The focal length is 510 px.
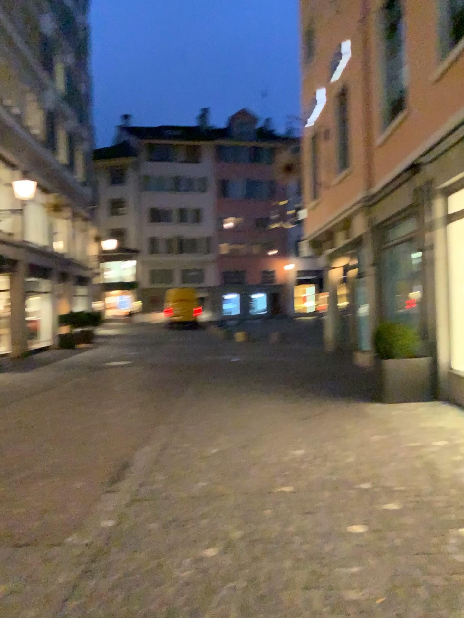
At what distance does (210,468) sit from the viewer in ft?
13.9

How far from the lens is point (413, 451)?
14.7ft

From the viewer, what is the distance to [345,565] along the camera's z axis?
2586 mm

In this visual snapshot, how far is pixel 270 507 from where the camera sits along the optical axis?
3354 millimetres

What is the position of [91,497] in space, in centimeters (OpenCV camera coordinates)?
(-101, 142, 372)

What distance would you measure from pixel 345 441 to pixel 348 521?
1.75 m

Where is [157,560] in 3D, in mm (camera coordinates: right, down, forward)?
(-400, 1396, 2770)

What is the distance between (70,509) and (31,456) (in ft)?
4.38

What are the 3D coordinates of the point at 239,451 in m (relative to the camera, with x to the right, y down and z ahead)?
(0.07, 1.35, 4.62)

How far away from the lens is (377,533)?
9.57 feet

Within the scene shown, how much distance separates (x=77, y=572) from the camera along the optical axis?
268 centimetres

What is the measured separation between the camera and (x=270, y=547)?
9.21 ft

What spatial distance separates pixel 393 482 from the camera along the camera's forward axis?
3736mm

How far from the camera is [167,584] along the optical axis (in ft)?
8.35
